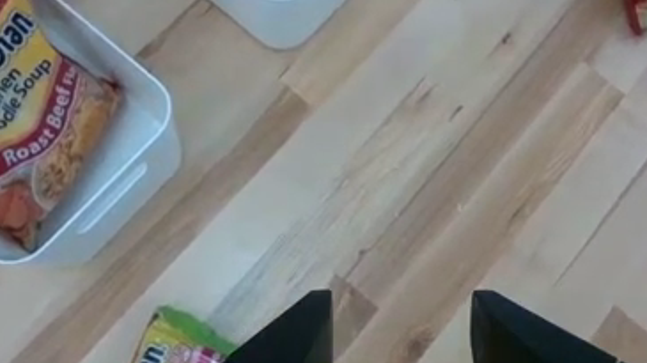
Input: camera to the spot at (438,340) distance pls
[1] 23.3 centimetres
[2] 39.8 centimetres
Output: 2
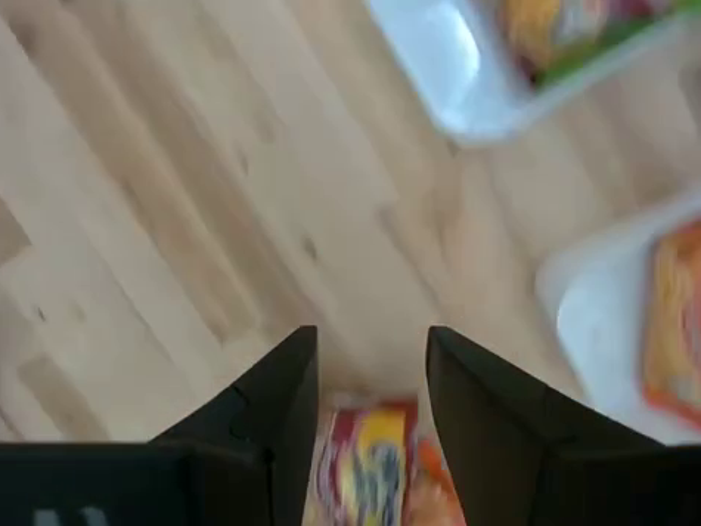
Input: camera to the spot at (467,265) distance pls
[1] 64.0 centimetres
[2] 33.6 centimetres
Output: 2
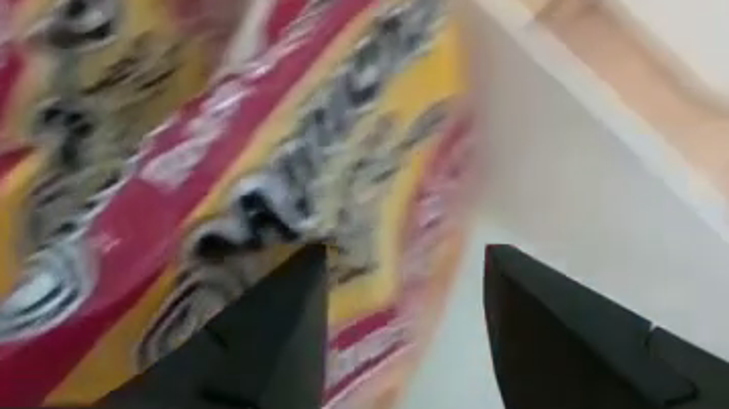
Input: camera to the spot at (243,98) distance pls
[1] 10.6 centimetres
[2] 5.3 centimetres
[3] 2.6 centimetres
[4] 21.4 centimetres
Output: 1
